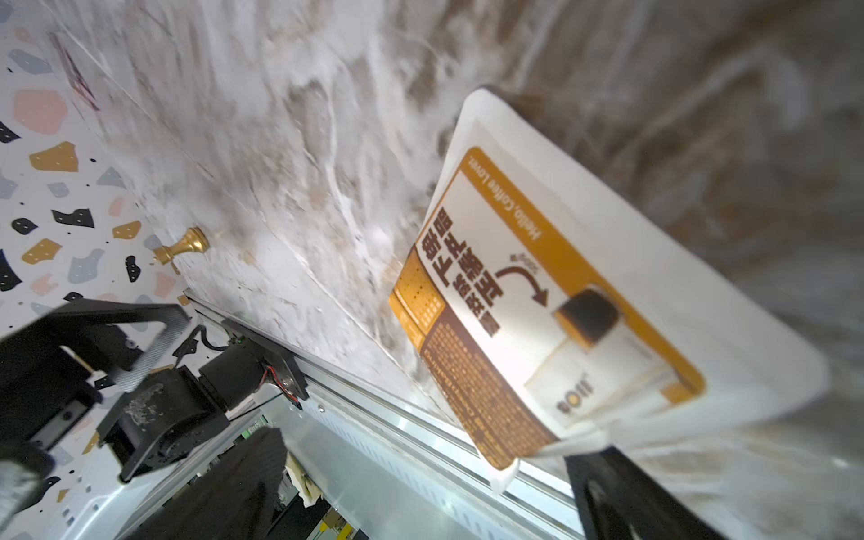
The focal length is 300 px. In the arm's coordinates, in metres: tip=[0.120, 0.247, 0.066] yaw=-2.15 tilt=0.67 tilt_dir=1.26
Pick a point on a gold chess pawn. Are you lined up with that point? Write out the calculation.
Gold chess pawn: at (193, 242)
Spot straight below the gripper: (505, 331)
Gap right in the image ≈ -0.346 m
Gap up in the image ≈ -0.077 m (measured in the arm's xy plane; from this camera angle, the point appears above the landing spot)
Image right, in the arm's axes = (cos(yaw), sin(yaw)) = (cos(-2.15), sin(-2.15)) = (-0.547, -0.837)
Image up, in the arm's axes = (-sin(yaw), cos(yaw)) = (0.837, -0.547)
Move = gap right · image right + gap up · image up = -0.346 · (-0.547, -0.837) + (-0.077) · (0.837, -0.547) = (0.125, 0.332) m
Goal = tip + move = (0.120, 0.247) + (0.125, 0.332) = (0.245, 0.579) m
Length of the move = √(0.125² + 0.332²) = 0.355 m
Lined up (within 0.02 m)? 0.355 ≥ 0.02, so no
